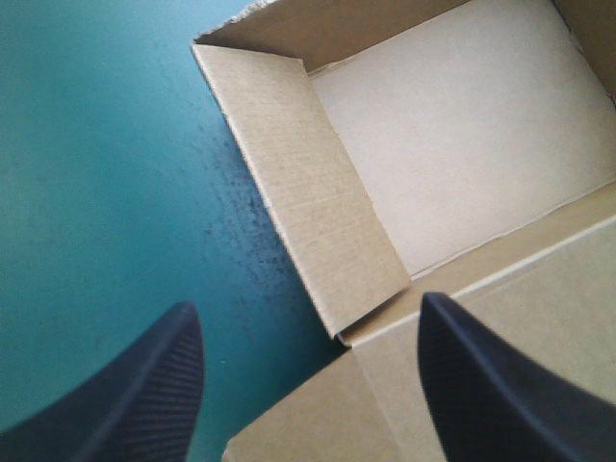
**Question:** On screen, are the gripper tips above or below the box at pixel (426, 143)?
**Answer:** The gripper tips appear below the box at pixel (426, 143) in the picture.

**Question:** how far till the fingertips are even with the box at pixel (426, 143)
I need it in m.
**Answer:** Around 0.262 m to go.

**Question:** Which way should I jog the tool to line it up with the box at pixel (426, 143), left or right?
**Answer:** I'm going with right.

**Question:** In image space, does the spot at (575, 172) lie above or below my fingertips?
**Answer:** In the image, the spot at (575, 172) is above the fingertips.

